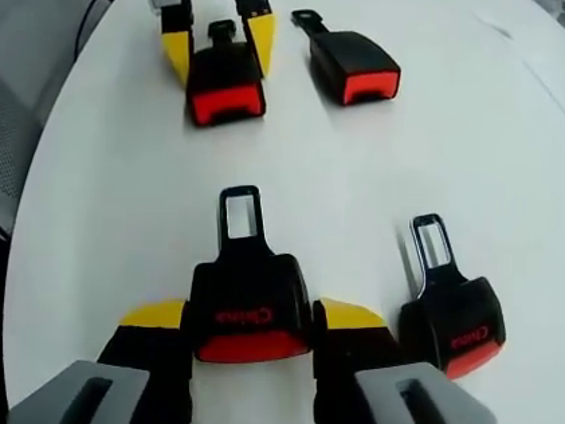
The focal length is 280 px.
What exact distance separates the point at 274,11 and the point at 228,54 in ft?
0.478

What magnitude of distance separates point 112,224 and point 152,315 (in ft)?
0.287

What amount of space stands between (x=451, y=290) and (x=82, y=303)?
0.625 feet

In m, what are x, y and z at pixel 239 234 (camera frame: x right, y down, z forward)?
(-0.021, 0.011, 0.142)

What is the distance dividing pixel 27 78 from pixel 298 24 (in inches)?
13.74

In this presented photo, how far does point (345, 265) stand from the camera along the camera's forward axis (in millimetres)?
142

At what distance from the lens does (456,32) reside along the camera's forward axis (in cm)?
27.0

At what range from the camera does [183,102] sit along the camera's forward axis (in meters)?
0.195

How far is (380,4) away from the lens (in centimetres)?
29.0

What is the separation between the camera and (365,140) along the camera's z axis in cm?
17.8

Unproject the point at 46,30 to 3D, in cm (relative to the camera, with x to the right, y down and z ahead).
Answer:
(-32.3, -24.9, 22.8)

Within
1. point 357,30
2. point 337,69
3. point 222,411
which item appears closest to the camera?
point 222,411

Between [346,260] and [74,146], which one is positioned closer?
[346,260]

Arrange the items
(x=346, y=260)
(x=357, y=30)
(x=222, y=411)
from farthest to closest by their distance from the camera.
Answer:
(x=357, y=30), (x=346, y=260), (x=222, y=411)

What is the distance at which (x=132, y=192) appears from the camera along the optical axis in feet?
0.522

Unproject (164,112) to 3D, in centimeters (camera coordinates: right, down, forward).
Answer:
(-8.8, -7.5, 19.1)

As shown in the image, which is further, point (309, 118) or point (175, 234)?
point (309, 118)

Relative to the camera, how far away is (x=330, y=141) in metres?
0.178

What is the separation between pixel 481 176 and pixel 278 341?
0.174 metres

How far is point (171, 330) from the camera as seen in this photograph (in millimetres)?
82

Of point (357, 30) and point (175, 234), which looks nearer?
point (175, 234)

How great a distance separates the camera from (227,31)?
0.231 m

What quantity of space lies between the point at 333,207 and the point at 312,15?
21.7 centimetres
